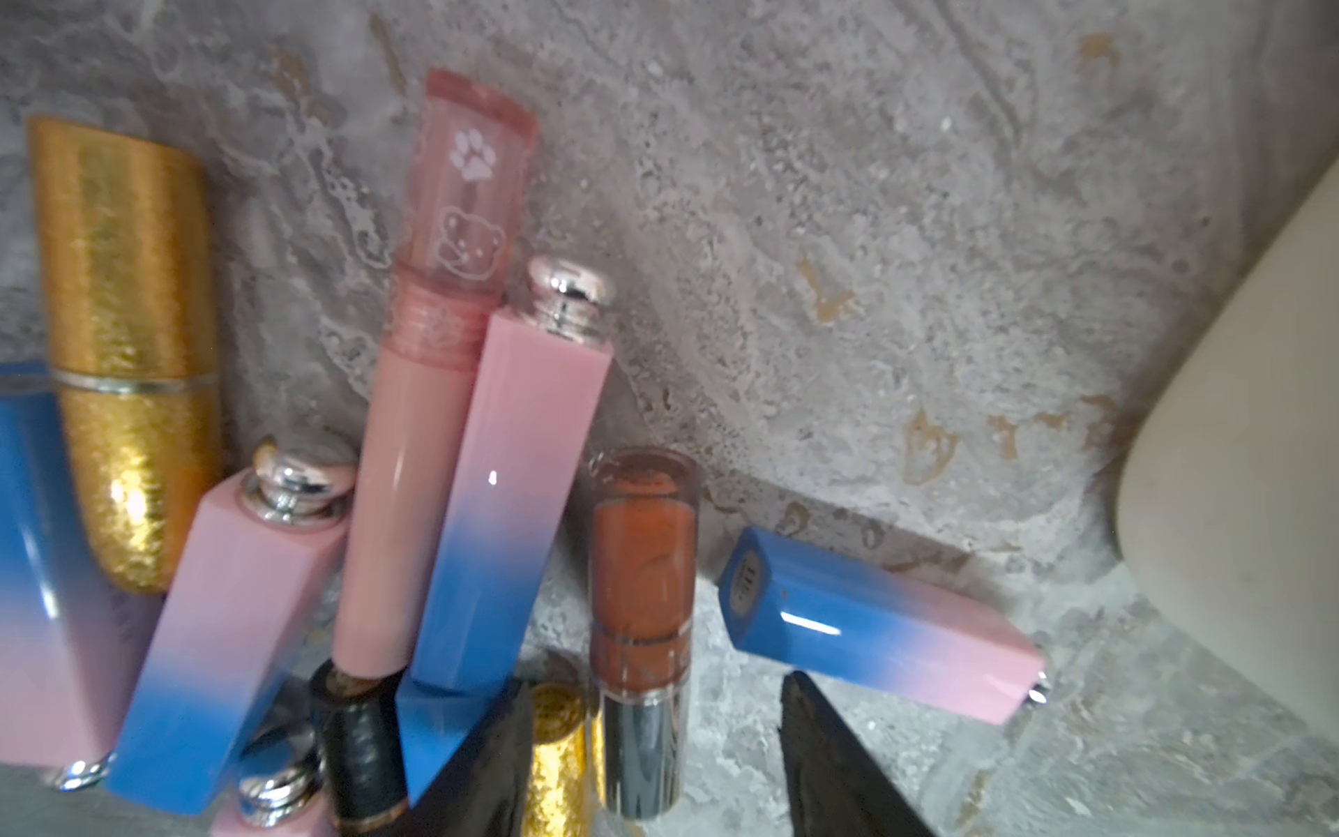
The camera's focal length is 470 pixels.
depth of the gold tube near <557, 754>
In m, please. -> The depth is 0.103 m.
How long is the pink-and-blue lipstick from one end to the other in m? -> Probably 0.078 m.
Find the distance between the pink-and-blue lipstick and the camera. In m, please. -> Estimated at 0.081 m.
